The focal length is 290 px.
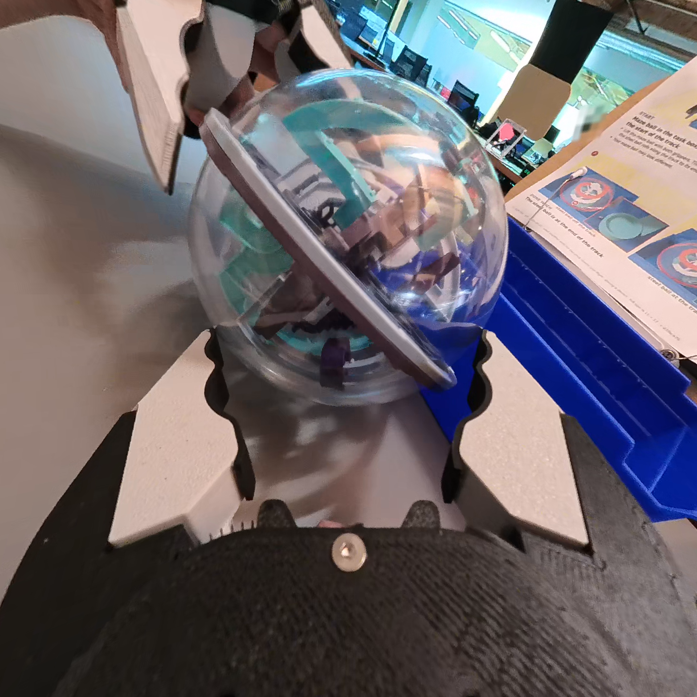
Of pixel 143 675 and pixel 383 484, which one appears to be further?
pixel 383 484

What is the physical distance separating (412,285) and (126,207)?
24.5cm

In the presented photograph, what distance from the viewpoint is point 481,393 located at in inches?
3.77

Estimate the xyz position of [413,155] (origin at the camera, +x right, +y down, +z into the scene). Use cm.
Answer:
(2.2, -6.6, 10.0)

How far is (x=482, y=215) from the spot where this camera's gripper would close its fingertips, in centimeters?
7.5

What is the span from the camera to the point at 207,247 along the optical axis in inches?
4.28

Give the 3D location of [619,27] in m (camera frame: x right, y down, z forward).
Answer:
(4.360, -5.166, 4.705)

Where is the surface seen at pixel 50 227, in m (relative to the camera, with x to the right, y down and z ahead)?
(-0.188, -0.076, 0.185)

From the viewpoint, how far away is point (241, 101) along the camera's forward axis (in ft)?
0.632

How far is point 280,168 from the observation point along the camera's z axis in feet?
0.312

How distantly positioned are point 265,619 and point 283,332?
7.8 centimetres

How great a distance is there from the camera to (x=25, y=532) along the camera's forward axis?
10.5 centimetres

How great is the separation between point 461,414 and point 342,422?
8.7cm

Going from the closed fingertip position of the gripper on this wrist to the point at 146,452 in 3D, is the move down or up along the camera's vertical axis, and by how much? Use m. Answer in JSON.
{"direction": "down", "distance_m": 0.039}

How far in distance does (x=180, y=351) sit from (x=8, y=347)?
0.228ft

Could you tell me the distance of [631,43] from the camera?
4.559m

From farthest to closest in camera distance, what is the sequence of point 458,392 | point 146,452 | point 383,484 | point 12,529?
point 458,392, point 383,484, point 12,529, point 146,452

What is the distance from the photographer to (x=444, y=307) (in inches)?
4.17

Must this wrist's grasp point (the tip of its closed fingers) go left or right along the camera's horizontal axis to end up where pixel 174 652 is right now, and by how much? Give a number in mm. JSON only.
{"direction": "left", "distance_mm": 24}

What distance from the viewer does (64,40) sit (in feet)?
1.125

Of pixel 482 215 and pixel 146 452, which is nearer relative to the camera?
pixel 146 452

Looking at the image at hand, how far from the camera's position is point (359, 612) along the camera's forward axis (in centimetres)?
4.3

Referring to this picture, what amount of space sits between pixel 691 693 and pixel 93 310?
9.35 inches

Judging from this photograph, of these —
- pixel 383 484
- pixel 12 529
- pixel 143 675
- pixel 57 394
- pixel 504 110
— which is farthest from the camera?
pixel 504 110

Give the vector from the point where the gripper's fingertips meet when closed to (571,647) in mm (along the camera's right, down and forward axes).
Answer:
(31, 55, -113)

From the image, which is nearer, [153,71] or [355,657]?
[355,657]

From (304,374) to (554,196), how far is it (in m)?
0.412
